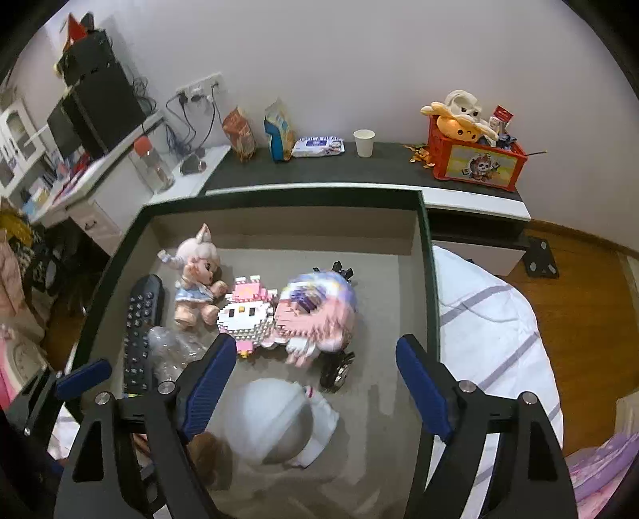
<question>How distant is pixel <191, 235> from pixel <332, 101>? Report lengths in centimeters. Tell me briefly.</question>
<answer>Roughly 81.2 centimetres.</answer>
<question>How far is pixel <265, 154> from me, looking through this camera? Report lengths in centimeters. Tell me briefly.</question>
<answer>Estimated at 91.4 centimetres.</answer>
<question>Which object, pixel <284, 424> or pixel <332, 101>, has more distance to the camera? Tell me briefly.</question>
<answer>Looks like pixel <332, 101>.</answer>
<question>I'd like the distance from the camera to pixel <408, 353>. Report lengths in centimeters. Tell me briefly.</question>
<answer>Close to 9.8 centimetres.</answer>
